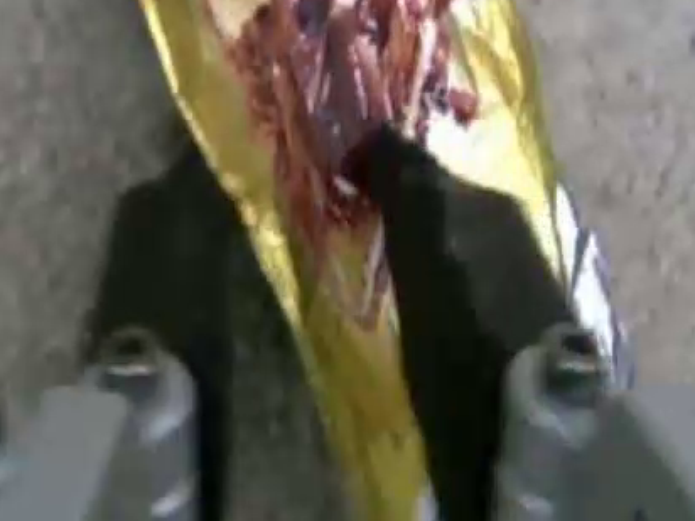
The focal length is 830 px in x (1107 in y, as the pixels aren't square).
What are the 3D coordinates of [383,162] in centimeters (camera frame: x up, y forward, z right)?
(1.0, 11.4, 0.5)

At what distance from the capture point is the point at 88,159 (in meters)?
0.115

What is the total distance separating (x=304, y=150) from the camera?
0.374 feet

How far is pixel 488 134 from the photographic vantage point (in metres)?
0.121

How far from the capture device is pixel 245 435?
0.129m

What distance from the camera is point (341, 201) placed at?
0.376ft

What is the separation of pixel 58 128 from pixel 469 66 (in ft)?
0.195

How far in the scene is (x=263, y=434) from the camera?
13.0 centimetres

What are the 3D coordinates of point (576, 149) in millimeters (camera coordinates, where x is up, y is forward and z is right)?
(14, 144, 37)

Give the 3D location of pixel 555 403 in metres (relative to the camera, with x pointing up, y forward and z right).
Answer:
(-0.010, 0.085, 0.020)

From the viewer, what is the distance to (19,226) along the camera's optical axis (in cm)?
11.1

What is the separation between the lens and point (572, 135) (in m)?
0.143

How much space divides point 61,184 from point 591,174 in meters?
0.087

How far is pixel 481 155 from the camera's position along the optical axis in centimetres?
12.0
